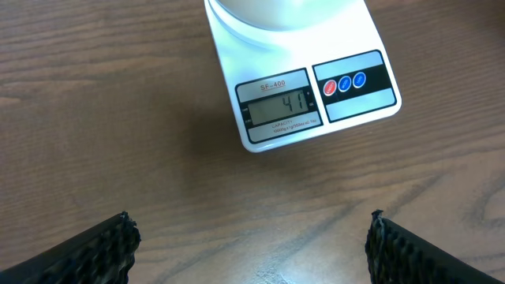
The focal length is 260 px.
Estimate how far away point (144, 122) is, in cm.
24.0
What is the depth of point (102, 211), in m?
0.221
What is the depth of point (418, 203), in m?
0.226
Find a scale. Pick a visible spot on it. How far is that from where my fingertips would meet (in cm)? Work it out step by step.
Where the fingertips would meet: at (251, 233), depth ≈ 9.5 cm
Scale: at (311, 82), depth ≈ 23.0 cm
Ahead = object depth - fingertip depth = 23.0 - 9.5 = 13.5 cm
Right of the fingertips ≈ 5.2 cm
Down from the fingertips ≈ -8.8 cm
Distance = √(ahead² + right² + down²) = √(13.5² + 5.2² + (-8.8)²) = 16.9 cm
